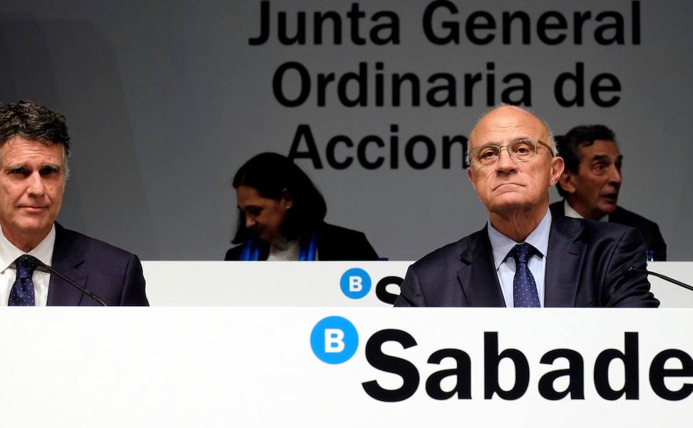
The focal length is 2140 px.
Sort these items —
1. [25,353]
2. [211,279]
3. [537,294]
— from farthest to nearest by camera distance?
[211,279] > [537,294] > [25,353]

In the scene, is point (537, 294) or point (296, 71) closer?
point (537, 294)

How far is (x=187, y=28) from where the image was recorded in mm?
11110

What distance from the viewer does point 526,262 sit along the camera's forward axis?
4607 millimetres

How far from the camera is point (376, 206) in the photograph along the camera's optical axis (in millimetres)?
10924

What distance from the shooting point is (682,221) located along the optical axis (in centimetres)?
1092

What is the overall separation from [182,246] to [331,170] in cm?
91

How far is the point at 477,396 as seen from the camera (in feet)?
10.1

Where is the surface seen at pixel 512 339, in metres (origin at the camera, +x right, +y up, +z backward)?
(0.24, -0.18, -3.10)

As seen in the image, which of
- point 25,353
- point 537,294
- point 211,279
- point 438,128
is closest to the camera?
point 25,353

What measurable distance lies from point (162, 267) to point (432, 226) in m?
4.41

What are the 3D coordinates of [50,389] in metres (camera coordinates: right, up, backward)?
(-0.43, -0.25, -3.09)

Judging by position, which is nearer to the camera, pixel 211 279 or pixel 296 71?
pixel 211 279

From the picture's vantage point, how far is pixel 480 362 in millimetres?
3088

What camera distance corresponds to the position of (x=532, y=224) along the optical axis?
467 centimetres

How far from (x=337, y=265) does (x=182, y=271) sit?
20.1 inches

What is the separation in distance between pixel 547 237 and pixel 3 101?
672 centimetres

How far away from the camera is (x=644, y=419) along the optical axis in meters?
3.06

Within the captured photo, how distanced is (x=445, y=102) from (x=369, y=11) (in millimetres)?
607

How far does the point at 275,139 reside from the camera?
35.9 ft

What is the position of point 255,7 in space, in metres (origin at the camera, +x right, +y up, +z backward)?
(-0.47, 1.06, -11.01)

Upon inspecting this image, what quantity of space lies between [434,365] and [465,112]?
7814 millimetres
